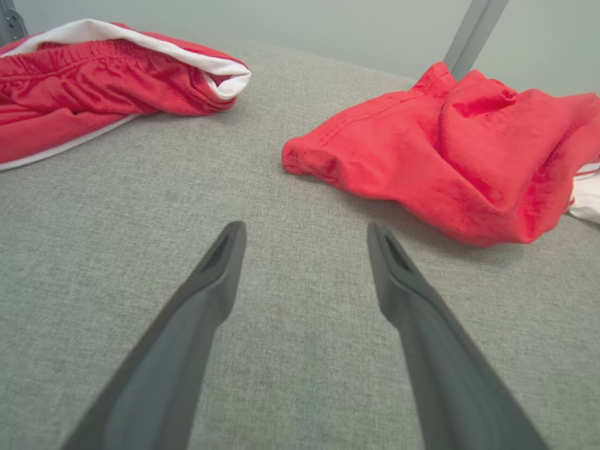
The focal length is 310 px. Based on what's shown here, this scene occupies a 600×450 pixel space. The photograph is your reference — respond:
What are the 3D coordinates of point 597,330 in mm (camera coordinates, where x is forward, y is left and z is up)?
(182, -183, -65)

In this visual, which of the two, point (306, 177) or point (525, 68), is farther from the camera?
point (525, 68)

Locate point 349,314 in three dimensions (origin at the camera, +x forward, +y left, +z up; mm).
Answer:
(160, -26, -47)

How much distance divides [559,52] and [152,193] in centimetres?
90.5

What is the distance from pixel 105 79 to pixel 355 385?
0.783 feet

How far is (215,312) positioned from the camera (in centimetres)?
8.1

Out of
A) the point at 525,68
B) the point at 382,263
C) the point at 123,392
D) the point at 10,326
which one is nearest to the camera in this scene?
the point at 123,392

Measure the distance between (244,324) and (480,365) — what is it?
0.355 feet

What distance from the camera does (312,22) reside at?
0.630 m

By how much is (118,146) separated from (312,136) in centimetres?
13.4

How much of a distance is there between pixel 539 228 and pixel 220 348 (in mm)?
198

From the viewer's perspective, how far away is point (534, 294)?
189 millimetres

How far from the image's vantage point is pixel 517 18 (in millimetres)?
611

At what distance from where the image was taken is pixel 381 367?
149 millimetres

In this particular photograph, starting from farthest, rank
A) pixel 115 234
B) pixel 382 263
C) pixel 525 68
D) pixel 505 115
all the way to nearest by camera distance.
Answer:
pixel 525 68 → pixel 505 115 → pixel 115 234 → pixel 382 263

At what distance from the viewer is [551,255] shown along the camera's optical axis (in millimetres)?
212

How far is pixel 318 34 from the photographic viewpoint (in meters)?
0.645

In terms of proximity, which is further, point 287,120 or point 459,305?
point 287,120

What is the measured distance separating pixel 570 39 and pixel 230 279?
93.1 centimetres

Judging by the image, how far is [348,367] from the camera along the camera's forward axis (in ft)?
0.480

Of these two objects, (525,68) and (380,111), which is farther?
(525,68)

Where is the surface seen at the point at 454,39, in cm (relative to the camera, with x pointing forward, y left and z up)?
(64.6, -33.8, 40.9)

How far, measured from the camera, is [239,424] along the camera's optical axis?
0.127 m
